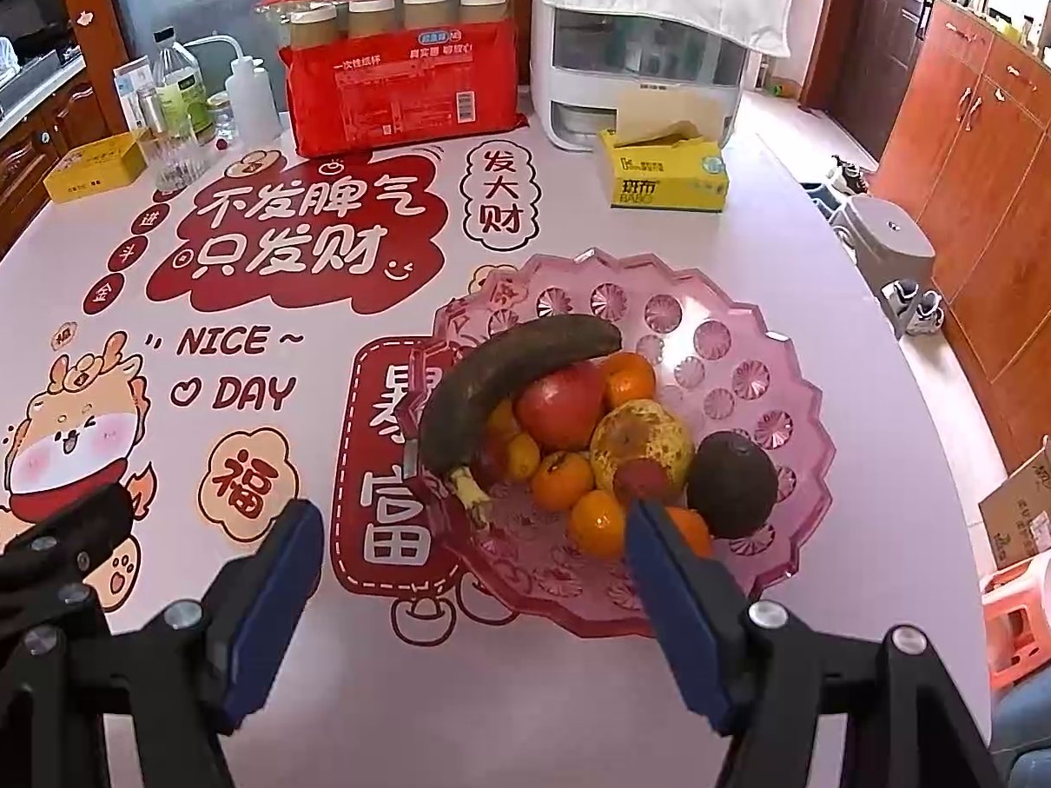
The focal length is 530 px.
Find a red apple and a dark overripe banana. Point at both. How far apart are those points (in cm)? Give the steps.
Red apple: pixel (558, 402), depth ~ 32.0 cm
Dark overripe banana: pixel (516, 367), depth ~ 30.1 cm
Offset across the image ~ 3.5 cm
Depth offset = 32.0 - 30.1 = 1.9 cm
Distance = sqrt(offset across the image**2 + depth offset**2) = sqrt(3.5**2 + 1.9**2) = 4.0 cm
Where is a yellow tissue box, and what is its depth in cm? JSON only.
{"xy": [662, 176], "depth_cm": 50.2}
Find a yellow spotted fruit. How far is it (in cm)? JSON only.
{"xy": [640, 438], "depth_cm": 30.4}
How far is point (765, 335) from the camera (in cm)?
34.3
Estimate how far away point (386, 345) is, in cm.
43.1
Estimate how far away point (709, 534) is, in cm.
27.2
